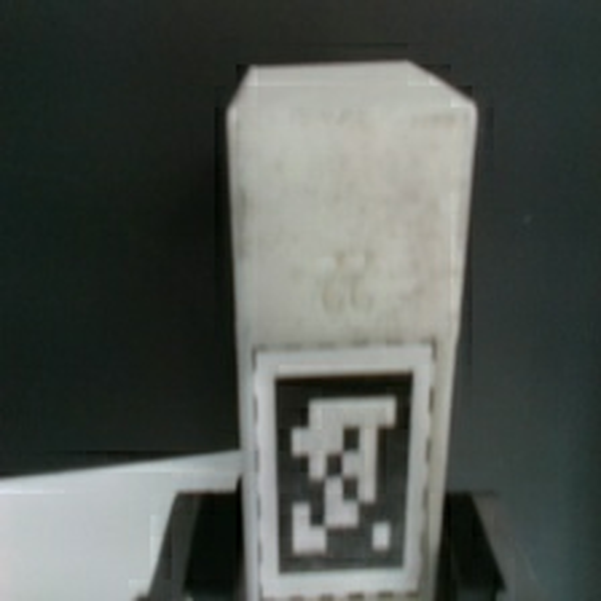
Camera-to-point (x=460, y=38) range? -> Somewhere near 4.0in.
How much larger is the depth of point (x=508, y=430) than that of point (x=199, y=245)? -> Point (x=508, y=430) is 0.8in farther back.
How much distance separates the camera from point (x=143, y=390)? -> It's roughly 4.3in from the lens.
Does point (x=55, y=111) sit beyond the 7in mark from the camera? -> no
What's the depth to point (x=57, y=301)? -> Approximately 4.1in.
Measure the straight-line distance from point (x=191, y=89) to point (x=57, y=301). -> I'd say 1.7in.
What's the camera's distance to point (x=191, y=89)? -> Roughly 3.8in from the viewpoint.
